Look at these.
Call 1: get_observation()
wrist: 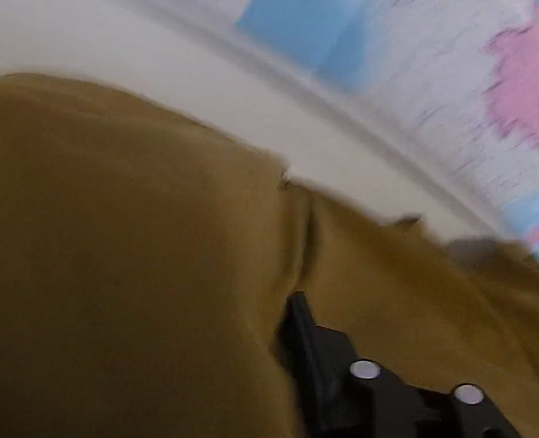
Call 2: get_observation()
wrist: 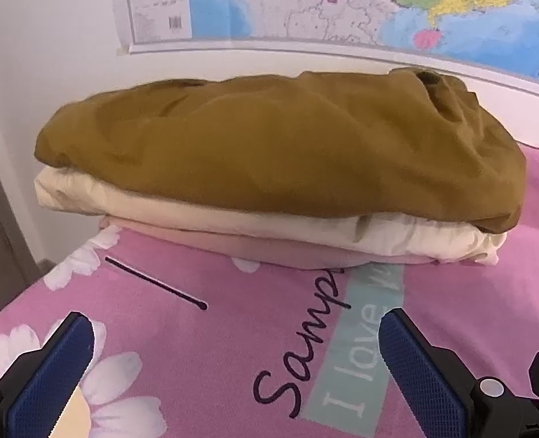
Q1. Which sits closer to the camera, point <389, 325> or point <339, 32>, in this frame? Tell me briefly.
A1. Closer: point <389, 325>

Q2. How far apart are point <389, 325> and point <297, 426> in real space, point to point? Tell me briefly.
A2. ~0.129m

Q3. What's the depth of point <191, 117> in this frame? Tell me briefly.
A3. Depth: 0.302m.

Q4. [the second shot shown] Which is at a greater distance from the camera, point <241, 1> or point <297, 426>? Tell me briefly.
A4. Farther: point <241, 1>

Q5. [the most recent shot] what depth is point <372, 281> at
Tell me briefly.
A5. The camera is 0.296m from point <372, 281>.

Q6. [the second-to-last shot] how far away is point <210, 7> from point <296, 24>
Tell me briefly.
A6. I get 0.069m.

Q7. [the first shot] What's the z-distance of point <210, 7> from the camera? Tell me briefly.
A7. About 0.244m.

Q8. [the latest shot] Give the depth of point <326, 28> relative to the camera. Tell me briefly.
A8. Roughly 0.434m.

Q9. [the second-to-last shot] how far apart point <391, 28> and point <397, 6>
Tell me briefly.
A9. ~0.019m

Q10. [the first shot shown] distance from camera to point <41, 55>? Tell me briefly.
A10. About 0.280m.

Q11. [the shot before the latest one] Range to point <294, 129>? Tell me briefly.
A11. It's about 0.289m away.

